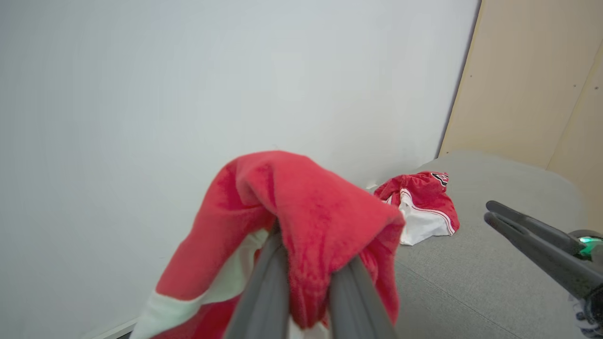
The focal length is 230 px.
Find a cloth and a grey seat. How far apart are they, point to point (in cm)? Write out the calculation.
Cloth: at (413, 192), depth: about 52.6 cm
Grey seat: at (476, 292), depth: about 39.5 cm
Offset in the image plane: about 18.1 cm
Depth offset = 52.6 - 39.5 = 13.1 cm
Total distance = sqrt(offset in the image plane^2 + depth offset^2) = sqrt(18.1^2 + 13.1^2) = 22.3 cm
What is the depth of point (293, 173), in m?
0.09
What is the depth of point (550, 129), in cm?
105.4
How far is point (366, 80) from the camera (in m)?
0.85
